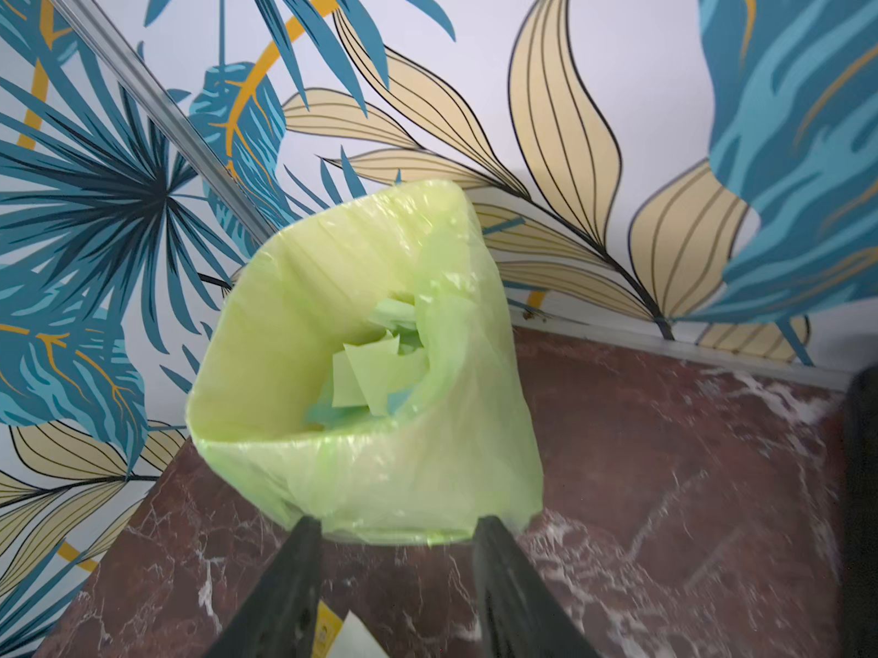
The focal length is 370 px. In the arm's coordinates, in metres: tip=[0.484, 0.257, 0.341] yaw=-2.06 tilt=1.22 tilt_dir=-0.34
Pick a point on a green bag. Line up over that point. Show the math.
Green bag: at (362, 472)
Going straight down, the gripper lands at: (538, 634)
Offset right in the picture ≈ -0.050 m
Offset up in the picture ≈ 0.048 m
Picture right, in the arm's axes = (cos(yaw), sin(yaw)) = (cos(-2.06), sin(-2.06)) = (-0.470, -0.883)
Picture up, in the arm's axes = (-sin(yaw), cos(yaw)) = (0.883, -0.470)
Move = offset right × picture right + offset up × picture up = -0.050 × (-0.470, -0.883) + 0.048 × (0.883, -0.470) = (0.066, 0.022) m
Target = tip + move = (0.484, 0.257) + (0.066, 0.022) = (0.550, 0.279) m
Length of the move = √(0.066² + 0.022²) = 0.070 m
Lined up already (within 0.02 m)? 0.070 ≥ 0.02, so no
